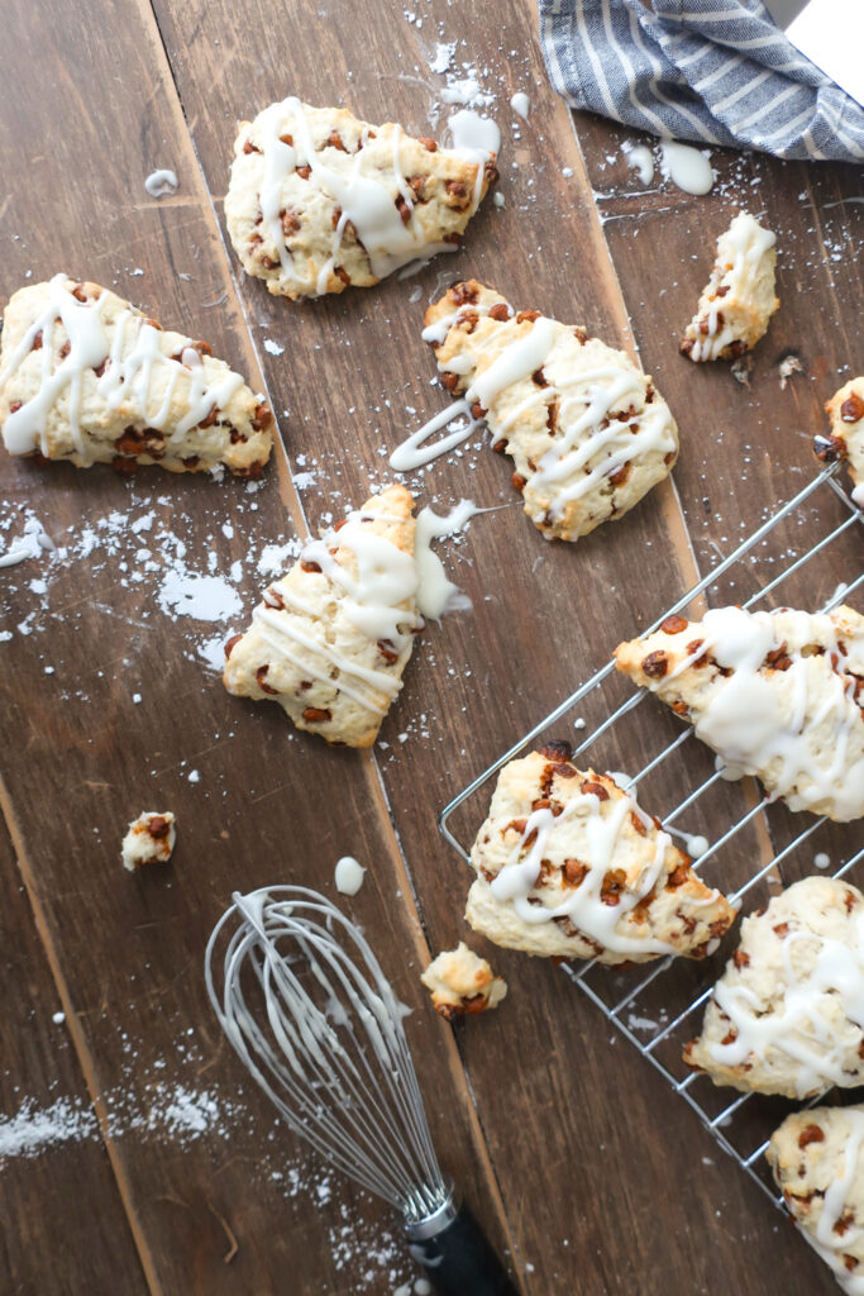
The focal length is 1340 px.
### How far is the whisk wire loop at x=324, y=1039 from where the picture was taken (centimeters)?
approximately 49.8 cm

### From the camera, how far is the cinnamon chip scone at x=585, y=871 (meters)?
approximately 0.465 m

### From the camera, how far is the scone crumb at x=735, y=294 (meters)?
approximately 0.499 m

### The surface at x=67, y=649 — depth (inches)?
approximately 19.7 in

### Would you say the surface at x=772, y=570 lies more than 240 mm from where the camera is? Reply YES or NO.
YES

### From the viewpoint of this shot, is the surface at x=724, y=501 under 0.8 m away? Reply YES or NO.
YES

